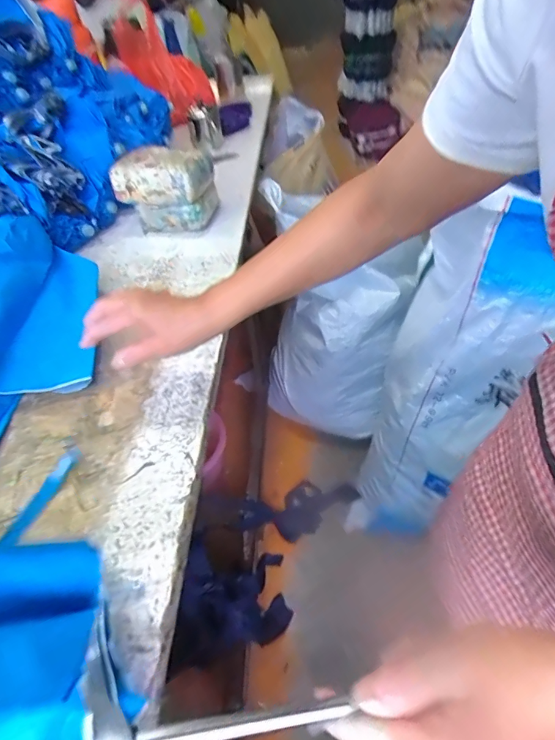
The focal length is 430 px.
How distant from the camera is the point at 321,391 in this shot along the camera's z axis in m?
1.184

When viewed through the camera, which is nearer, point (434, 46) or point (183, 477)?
point (183, 477)

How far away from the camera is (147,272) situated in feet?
2.331

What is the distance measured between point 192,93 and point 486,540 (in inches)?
50.29

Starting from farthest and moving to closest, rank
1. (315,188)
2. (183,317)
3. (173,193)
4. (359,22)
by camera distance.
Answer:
(359,22)
(315,188)
(173,193)
(183,317)

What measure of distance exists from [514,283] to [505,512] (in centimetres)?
39.9

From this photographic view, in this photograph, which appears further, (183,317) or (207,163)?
(207,163)

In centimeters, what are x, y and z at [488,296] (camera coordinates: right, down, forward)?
(34.6, -12.1, 70.7)

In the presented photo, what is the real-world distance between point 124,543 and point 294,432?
0.934 meters

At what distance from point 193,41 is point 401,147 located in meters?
2.535

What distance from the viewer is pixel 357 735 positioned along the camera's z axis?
21.0cm

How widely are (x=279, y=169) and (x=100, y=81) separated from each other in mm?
570

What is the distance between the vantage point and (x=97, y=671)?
211 mm

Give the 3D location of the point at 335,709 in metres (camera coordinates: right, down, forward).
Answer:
(0.029, 0.170, 0.217)

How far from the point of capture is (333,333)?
110.3 centimetres

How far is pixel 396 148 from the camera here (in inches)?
14.72

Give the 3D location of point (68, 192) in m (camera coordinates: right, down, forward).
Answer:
(-0.377, -0.321, 0.778)

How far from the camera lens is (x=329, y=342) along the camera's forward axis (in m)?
1.111

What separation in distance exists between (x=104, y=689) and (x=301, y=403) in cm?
99.0

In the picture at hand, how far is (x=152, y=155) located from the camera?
749 millimetres

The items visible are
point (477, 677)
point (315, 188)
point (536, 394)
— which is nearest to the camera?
point (477, 677)

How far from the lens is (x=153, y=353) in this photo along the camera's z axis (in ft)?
1.390
